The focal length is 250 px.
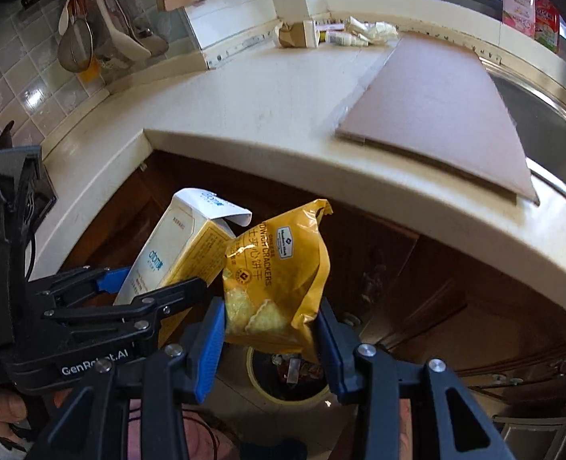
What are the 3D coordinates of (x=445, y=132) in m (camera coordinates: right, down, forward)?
(0.128, -0.077, 0.151)

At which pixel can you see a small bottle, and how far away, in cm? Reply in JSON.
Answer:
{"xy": [342, 37], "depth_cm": 30.7}

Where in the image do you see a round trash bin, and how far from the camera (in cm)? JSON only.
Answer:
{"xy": [253, 376], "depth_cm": 52.7}

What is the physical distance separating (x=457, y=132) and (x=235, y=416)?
0.916m

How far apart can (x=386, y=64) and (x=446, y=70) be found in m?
0.091

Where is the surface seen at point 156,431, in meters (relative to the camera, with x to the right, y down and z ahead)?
(-0.030, 0.048, 0.038)

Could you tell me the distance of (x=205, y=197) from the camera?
0.157 metres

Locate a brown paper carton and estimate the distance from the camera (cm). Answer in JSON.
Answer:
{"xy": [296, 33], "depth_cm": 32.5}

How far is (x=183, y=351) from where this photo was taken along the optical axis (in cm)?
7.2

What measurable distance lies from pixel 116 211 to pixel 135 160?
81 mm

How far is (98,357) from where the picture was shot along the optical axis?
71 millimetres

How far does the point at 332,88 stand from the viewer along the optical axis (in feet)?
0.744

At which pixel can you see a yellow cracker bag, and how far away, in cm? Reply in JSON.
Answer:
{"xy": [276, 268], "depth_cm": 11.2}

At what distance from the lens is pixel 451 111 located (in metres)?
0.165

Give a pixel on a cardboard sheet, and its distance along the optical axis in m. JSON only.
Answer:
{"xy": [437, 96], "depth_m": 0.183}

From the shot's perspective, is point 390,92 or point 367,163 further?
point 390,92

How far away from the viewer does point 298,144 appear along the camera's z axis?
179 millimetres

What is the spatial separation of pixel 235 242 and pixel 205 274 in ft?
0.163

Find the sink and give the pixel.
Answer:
(541,108)

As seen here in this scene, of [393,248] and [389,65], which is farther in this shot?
[389,65]

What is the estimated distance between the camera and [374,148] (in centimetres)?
16.2

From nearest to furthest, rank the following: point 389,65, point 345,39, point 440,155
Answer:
point 440,155
point 389,65
point 345,39

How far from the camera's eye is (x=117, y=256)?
320 mm
